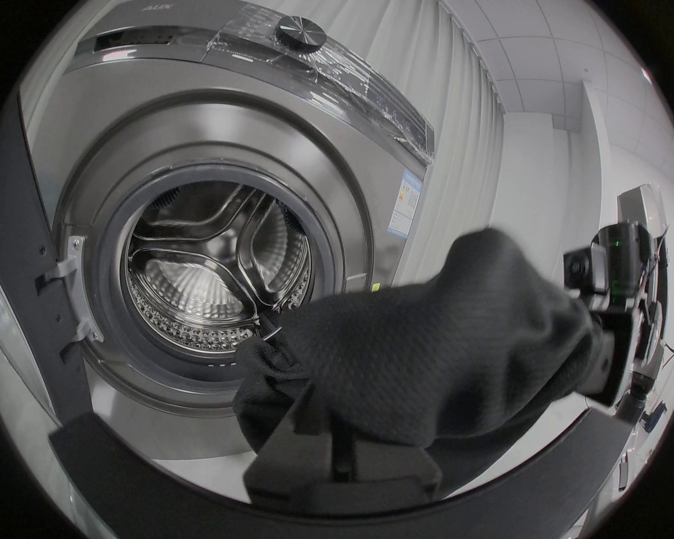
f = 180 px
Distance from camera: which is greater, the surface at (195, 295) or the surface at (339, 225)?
surface at (195, 295)

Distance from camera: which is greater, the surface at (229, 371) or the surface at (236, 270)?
surface at (236, 270)

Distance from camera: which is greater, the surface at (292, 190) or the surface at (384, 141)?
surface at (384, 141)

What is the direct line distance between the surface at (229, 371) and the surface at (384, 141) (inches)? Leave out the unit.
17.7

